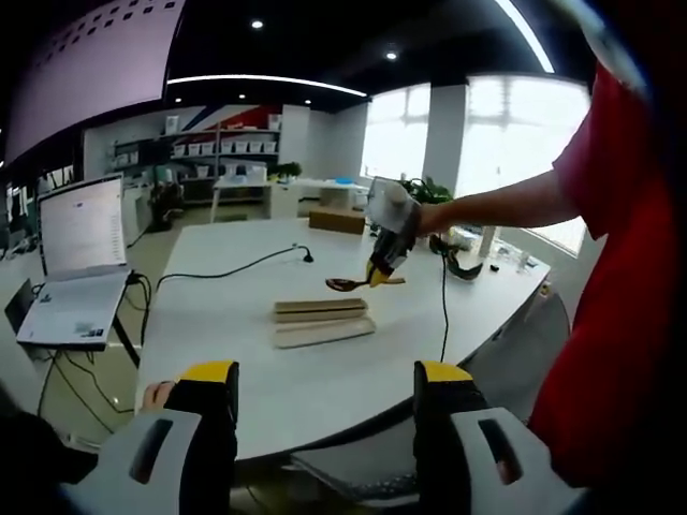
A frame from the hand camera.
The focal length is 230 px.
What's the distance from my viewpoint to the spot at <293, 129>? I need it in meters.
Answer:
approx. 5.143 m
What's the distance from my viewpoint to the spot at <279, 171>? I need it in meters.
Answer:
approx. 3.484 m
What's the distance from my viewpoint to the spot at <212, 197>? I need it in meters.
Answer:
approx. 4.823 m
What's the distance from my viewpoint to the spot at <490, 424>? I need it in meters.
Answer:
approx. 0.047 m
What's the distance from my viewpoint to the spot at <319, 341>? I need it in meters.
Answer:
approx. 0.475 m
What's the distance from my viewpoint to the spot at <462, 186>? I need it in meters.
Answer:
approx. 2.534 m
